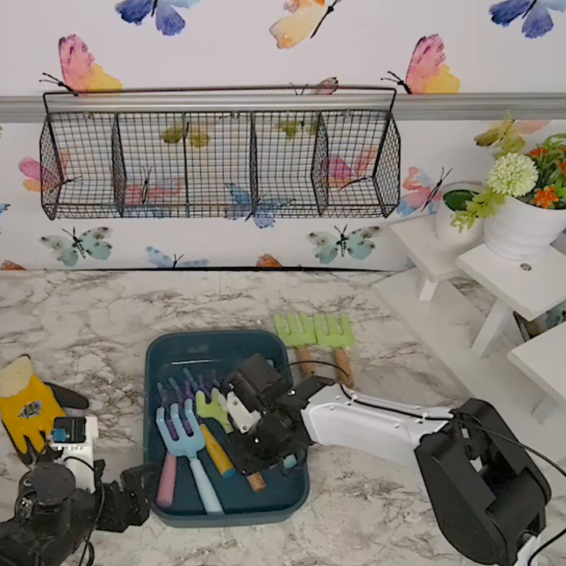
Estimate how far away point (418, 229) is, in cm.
110.1
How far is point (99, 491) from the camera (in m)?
0.697
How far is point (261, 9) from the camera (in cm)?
87.7
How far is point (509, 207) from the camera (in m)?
0.860
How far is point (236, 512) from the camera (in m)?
0.903
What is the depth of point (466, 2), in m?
0.864
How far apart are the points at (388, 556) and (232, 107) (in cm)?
72.6
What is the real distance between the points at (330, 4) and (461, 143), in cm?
34.9
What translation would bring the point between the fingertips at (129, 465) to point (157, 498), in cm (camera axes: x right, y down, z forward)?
2.9, 7.3, 11.0
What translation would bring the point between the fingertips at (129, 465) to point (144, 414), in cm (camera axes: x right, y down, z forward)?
0.4, -5.0, 15.3
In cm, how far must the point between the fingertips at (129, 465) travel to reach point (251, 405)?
18.5
